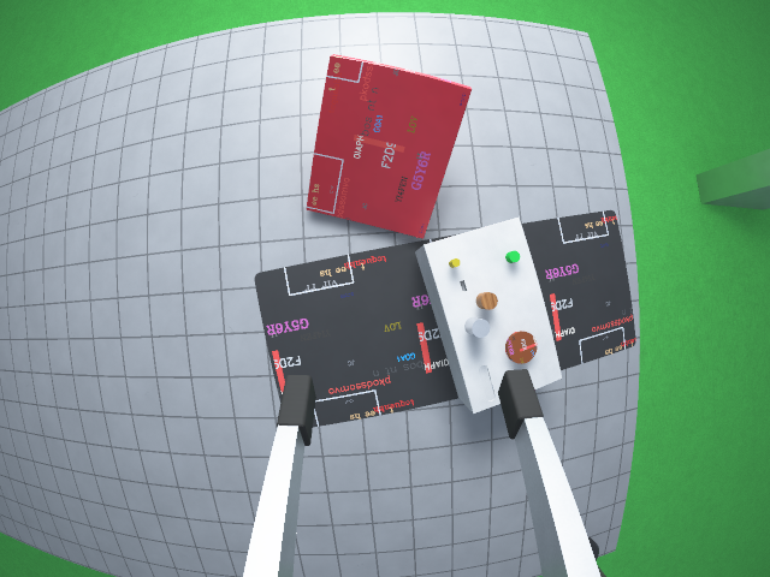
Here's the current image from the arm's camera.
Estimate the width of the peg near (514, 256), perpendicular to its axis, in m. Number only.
0.013
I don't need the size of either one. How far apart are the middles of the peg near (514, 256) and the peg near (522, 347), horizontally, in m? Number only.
0.100
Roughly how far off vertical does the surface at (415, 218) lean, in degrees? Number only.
50
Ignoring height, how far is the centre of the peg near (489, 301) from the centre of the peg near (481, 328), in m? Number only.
0.030
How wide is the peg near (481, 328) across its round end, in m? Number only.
0.019
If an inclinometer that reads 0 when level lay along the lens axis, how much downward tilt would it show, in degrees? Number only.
87
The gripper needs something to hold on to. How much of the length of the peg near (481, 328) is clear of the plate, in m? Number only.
0.030
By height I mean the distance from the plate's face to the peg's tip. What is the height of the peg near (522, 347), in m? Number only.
0.008
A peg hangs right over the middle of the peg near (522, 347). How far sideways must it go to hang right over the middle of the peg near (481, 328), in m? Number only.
0.061
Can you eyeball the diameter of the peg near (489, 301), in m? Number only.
0.018
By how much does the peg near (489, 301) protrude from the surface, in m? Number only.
0.020
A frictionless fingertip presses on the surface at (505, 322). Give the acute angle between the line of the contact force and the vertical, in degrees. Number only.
0
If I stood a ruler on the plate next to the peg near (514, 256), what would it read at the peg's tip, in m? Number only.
0.012
